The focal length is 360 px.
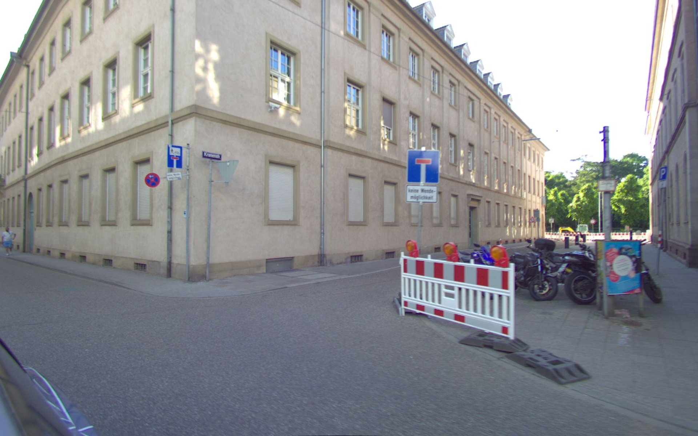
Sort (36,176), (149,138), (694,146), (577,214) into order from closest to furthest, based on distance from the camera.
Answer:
(149,138), (694,146), (36,176), (577,214)

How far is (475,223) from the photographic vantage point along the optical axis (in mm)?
29200

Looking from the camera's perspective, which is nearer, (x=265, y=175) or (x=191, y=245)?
(x=191, y=245)

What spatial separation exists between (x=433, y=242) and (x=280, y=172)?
12.6m

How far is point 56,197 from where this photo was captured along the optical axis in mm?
18662

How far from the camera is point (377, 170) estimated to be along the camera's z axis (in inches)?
694

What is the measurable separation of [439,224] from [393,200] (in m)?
5.99

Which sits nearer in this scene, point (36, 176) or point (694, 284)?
point (694, 284)

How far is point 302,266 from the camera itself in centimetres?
1381

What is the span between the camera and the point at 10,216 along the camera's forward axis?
28.4 m

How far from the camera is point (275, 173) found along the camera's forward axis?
1311 centimetres

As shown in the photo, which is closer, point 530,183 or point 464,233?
point 464,233

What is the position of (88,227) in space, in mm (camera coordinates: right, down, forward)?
(-11010, 436, 15634)

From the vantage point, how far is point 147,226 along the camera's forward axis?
12.1 metres

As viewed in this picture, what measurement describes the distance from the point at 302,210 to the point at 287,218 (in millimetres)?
719

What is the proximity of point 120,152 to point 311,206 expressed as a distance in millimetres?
7514

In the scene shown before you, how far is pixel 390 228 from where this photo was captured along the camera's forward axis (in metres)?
18.5

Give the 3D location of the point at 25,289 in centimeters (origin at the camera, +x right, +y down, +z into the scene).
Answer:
(-862, 190, 982)

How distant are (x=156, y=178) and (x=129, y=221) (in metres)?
4.25

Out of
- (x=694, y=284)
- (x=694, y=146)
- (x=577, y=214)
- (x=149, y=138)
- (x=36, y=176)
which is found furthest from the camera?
(x=577, y=214)

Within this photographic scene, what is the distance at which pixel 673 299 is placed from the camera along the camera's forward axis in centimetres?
717

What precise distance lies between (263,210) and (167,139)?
3680 mm

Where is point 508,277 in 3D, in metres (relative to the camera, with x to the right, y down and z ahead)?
(2.22, 0.79, 4.89)
